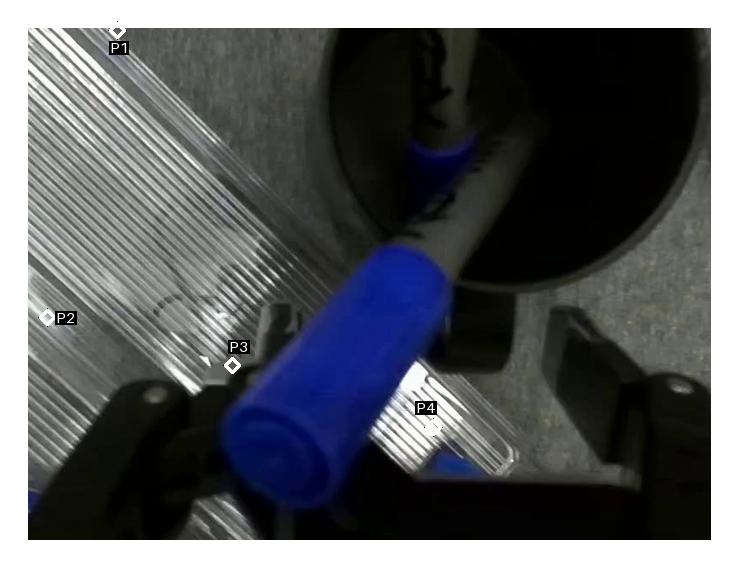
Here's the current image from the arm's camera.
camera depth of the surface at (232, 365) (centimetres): 22.9
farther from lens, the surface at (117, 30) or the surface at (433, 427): surface at (433, 427)
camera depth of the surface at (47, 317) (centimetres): 21.4
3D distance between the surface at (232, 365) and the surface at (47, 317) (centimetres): 6.8
